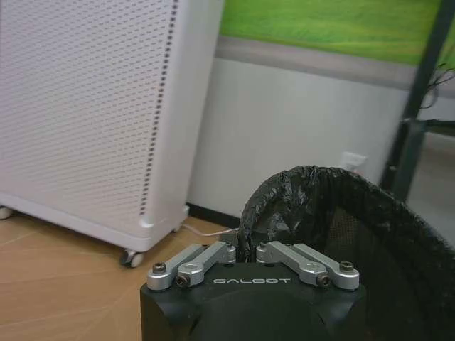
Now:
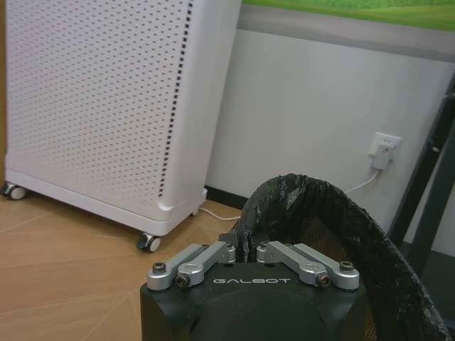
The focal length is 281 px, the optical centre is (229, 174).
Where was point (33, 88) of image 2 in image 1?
[21, 113]
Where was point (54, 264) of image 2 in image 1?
[38, 281]
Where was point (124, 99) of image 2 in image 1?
[108, 125]
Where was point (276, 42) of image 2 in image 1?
[252, 70]
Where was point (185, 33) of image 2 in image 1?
[165, 66]
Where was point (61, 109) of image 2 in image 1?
[48, 133]
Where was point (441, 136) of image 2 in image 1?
[398, 156]
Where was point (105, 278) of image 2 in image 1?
[88, 293]
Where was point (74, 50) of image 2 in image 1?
[62, 80]
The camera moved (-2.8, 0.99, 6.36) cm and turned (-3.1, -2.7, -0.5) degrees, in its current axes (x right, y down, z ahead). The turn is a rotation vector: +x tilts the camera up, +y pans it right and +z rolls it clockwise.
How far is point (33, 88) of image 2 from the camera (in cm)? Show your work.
Same point in image 1: (21, 113)
Lens distortion: small
Without the rotation = (21, 113) rotated by (3.1, 2.7, 0.5) degrees = (39, 97)
Shift in y = 97 - 88 = 9 px, too small to triangulate
Estimated depth ≈ 76.6 cm
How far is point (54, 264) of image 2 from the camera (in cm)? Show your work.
Same point in image 1: (38, 281)
Lens distortion: small
Without the rotation = (38, 281) rotated by (3.1, 2.7, 0.5) degrees = (59, 260)
Shift in x = 59 - 54 = 5 px, too small to triangulate
Estimated depth ≈ 65.1 cm
